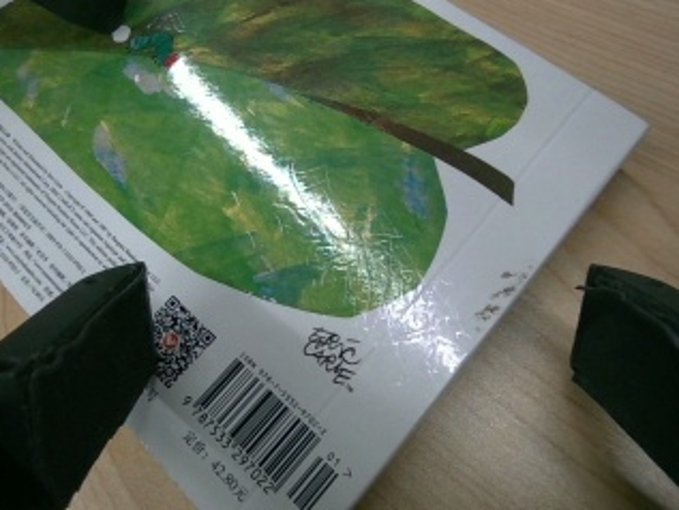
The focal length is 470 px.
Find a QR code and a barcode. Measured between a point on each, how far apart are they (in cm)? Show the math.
QR code: pixel (183, 337), depth ~ 9.1 cm
Barcode: pixel (275, 438), depth ~ 9.1 cm
Offset in the image plane ~ 2.7 cm
Depth offset = 9.1 - 9.1 = 0.0 cm
Distance = sqrt(offset in the image plane**2 + depth offset**2) = sqrt(2.7**2 + 0.0**2) = 2.7 cm
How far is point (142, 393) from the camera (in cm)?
8.9
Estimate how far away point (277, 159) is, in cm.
9.7
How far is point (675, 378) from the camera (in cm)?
6.3
